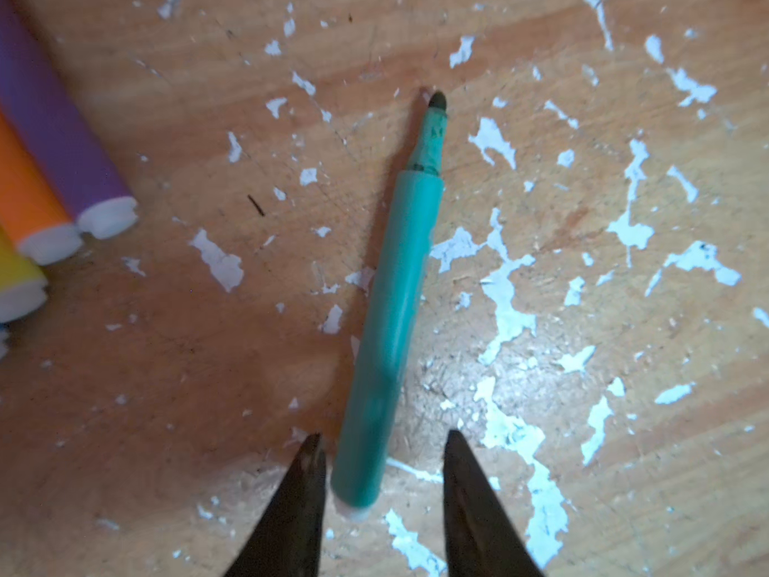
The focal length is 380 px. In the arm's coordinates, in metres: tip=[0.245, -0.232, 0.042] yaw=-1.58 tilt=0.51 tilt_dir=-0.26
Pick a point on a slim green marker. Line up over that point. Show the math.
Slim green marker: pixel (418, 190)
Spot straight below the gripper: (367, 429)
Gap right in the picture ≈ 0.015 m
Gap up in the picture ≈ 0.065 m
Picture right, in the arm's axes = (cos(yaw), sin(yaw)) = (cos(-1.58), sin(-1.58)) = (-0.009, -1.000)
Picture up, in the arm's axes = (-sin(yaw), cos(yaw)) = (1.000, -0.009)
Move = gap right × picture right + gap up × picture up = 0.015 × (-0.009, -1.000) + 0.065 × (1.000, -0.009) = (0.065, -0.016) m
Goal = tip + move = (0.245, -0.232) + (0.065, -0.016) = (0.310, -0.248) m
Length of the move = √(0.065² + (-0.016)²) = 0.067 m
Lined up already (within 0.02 m)? 0.067 ≥ 0.02, so no
